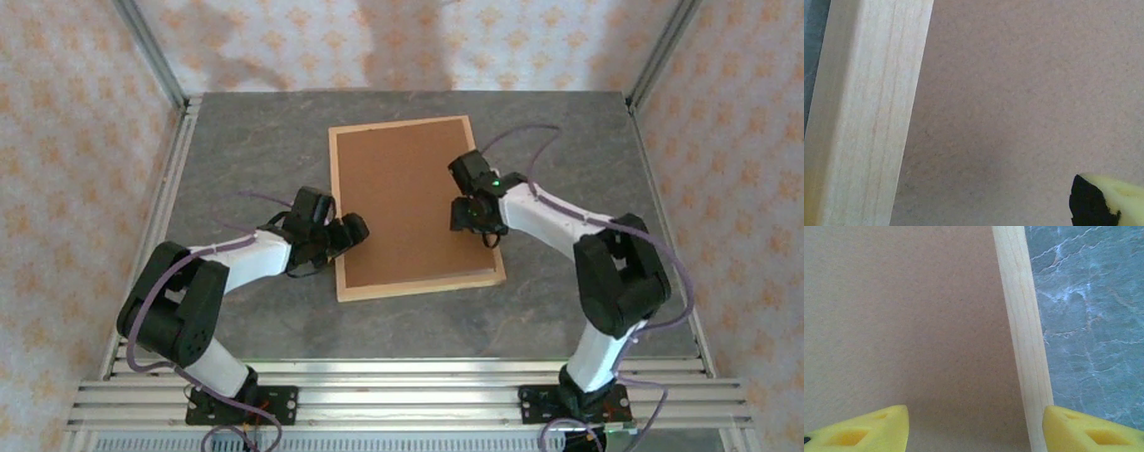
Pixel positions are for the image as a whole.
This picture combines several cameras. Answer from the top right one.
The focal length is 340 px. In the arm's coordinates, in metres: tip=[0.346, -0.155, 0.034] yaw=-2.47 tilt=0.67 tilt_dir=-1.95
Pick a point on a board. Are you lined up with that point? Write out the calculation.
Board: pixel (1062, 32)
Going straight down, the gripper lands at: (895, 164)
Error right in the picture ≈ 0.080 m
Error up in the picture ≈ 0.041 m
Picture right, in the arm's axes = (cos(yaw), sin(yaw)) = (cos(-2.47), sin(-2.47)) = (-0.783, -0.622)
Picture up, in the arm's axes = (-sin(yaw), cos(yaw)) = (0.622, -0.783)
Move = error right × picture right + error up × picture up = 0.080 × (-0.783, -0.622) + 0.041 × (0.622, -0.783) = (-0.037, -0.082) m
Goal = tip + move = (0.346, -0.155) + (-0.037, -0.082) = (0.309, -0.237) m
Distance to move = √((-0.037)² + (-0.082)²) = 0.090 m
Lined up (within 0.02 m)? 0.090 ≥ 0.02, so no
